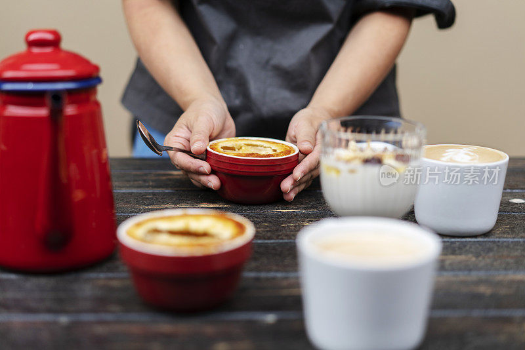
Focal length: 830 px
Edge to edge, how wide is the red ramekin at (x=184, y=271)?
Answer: roughly 8.7 cm
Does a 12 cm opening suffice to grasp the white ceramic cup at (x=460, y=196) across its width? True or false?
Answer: true
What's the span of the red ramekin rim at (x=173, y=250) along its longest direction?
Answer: roughly 10.0 cm
